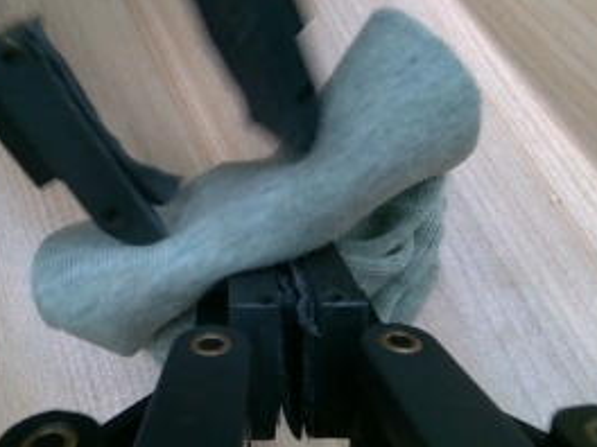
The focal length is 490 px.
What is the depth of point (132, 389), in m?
0.118
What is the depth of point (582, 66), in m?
0.137
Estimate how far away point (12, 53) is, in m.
0.068
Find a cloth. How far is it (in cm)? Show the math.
Location: (267, 208)
Endpoints: (119, 353), (479, 106)
Size in the image = sqrt((479 - 119)^2 + (353 - 106)^2) = 437 px
True size ≈ 7.1 cm
Depth = focal length * true size / size in the image = 490 * 7.1 / 437 = 8.0 cm
